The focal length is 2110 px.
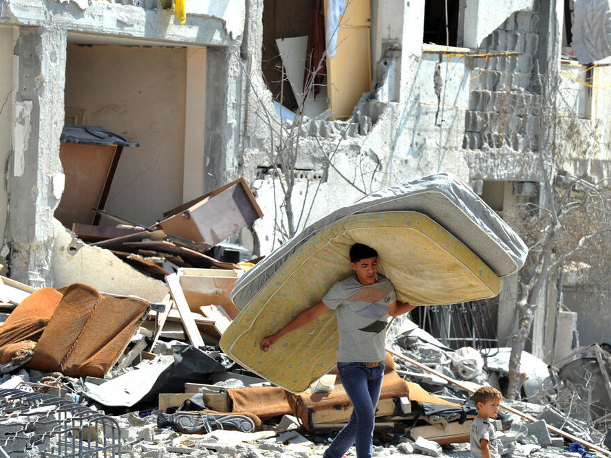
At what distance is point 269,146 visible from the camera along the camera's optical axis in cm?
2749

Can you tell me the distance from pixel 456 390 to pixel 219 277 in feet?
10.4

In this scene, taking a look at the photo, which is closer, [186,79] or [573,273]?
[186,79]

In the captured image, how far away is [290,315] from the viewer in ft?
44.4

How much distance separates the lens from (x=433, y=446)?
15672 millimetres

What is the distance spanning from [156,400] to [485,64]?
16060 millimetres

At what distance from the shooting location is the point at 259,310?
44.2 feet

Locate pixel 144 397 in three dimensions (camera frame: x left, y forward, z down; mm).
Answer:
(1311, 17241, 1378)

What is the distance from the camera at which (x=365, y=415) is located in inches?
486

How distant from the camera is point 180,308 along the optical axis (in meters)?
20.7

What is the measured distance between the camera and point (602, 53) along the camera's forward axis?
117ft

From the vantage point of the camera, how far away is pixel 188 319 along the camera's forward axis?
20590mm

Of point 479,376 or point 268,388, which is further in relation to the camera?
point 479,376

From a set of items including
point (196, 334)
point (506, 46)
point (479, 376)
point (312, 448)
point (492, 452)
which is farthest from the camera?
point (506, 46)

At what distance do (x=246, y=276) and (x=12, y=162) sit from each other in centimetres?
1037

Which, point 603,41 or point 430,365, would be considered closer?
point 430,365

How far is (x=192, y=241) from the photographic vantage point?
79.8ft

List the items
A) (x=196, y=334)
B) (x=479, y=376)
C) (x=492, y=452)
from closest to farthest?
(x=492, y=452) < (x=196, y=334) < (x=479, y=376)

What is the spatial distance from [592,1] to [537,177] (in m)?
3.53

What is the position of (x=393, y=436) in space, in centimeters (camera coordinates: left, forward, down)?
(-68, 1631, 160)

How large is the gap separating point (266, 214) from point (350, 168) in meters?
2.27

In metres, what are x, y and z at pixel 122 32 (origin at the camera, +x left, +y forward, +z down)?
(2.11, 24.43, -2.27)

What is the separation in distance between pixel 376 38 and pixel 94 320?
42.1 feet
